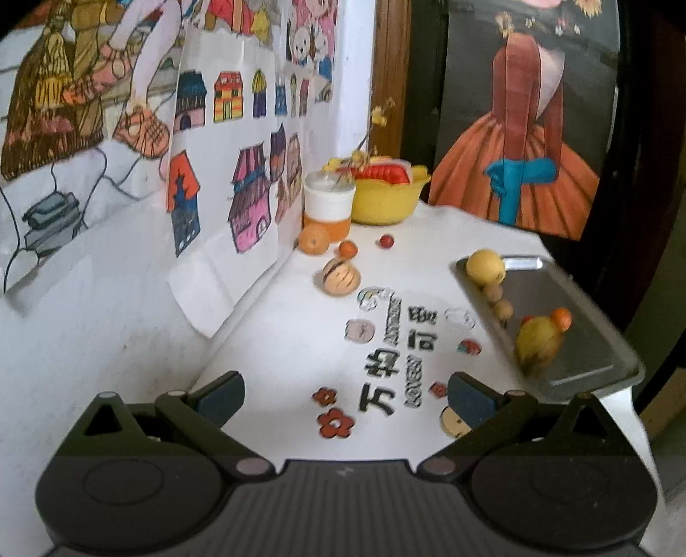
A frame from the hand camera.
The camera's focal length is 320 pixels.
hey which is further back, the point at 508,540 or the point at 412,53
point at 412,53
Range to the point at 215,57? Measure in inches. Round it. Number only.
7
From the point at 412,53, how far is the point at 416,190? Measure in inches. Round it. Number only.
20
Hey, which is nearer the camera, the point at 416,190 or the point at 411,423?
point at 411,423
